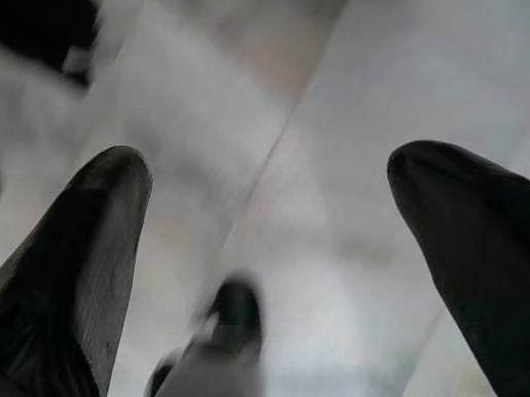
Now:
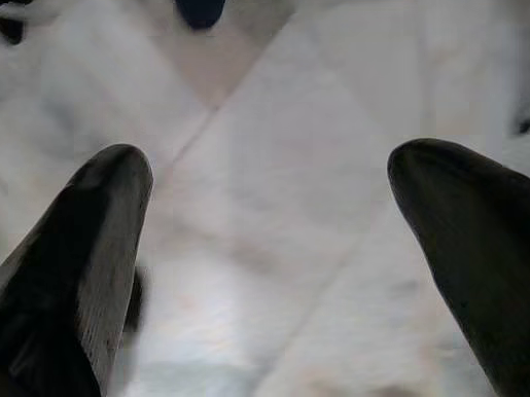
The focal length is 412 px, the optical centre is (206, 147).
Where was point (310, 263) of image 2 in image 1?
hidden
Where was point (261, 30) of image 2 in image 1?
[327, 9]
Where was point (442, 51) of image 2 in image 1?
out of view
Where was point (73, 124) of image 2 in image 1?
[156, 148]
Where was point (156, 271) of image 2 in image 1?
[266, 280]
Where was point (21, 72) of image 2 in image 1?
[98, 107]
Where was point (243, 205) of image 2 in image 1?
[344, 197]
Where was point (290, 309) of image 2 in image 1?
[419, 302]
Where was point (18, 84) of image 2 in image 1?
[98, 120]
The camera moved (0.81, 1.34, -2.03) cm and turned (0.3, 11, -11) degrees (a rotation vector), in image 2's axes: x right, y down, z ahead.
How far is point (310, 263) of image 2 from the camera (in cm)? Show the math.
Same point in image 1: hidden, so can't triangulate
Depth by eye ≈ 67.3 cm
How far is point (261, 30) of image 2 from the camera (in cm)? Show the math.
Same point in image 1: (327, 9)
Lens distortion: small
Without the rotation = (327, 9) rotated by (-0.3, -11, 11) degrees = (268, 34)
Shift in x = 268 − 261 = 7 px, too small to triangulate
Depth by eye ≈ 72.9 cm
